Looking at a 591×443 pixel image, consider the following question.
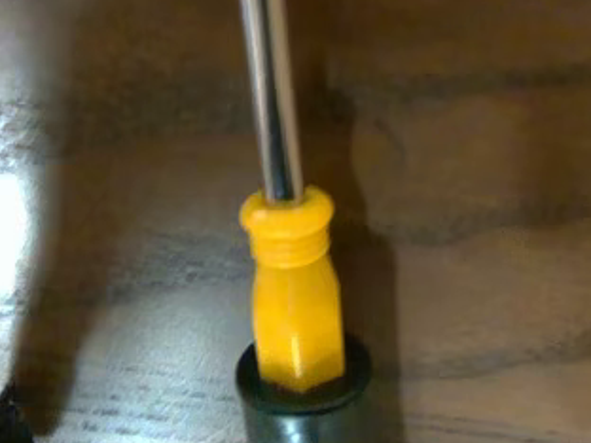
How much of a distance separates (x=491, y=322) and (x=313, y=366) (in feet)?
0.10

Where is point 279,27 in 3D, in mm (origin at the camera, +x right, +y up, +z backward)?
(-2, 22, -70)

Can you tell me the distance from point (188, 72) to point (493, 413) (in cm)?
7.0

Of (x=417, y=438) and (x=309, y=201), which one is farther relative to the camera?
(x=417, y=438)

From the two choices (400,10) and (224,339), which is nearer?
(400,10)

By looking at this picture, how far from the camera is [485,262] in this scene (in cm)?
8.5

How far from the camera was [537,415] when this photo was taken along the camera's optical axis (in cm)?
9.8

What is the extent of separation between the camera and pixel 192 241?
0.09 m

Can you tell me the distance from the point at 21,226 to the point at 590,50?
2.99 inches

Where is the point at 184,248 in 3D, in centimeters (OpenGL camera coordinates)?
(-1.5, -0.4, -8.5)

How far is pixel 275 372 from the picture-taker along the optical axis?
0.259 feet

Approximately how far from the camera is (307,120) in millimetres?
77

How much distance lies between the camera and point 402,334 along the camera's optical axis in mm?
91

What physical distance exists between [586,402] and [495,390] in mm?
15

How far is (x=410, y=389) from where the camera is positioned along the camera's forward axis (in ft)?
0.32

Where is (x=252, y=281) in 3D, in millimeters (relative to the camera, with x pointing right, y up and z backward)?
(-6, -8, -87)

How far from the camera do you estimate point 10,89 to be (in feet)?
0.25

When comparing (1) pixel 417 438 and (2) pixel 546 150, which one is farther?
(1) pixel 417 438

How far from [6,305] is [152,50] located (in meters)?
0.04

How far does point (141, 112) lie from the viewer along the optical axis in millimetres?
77
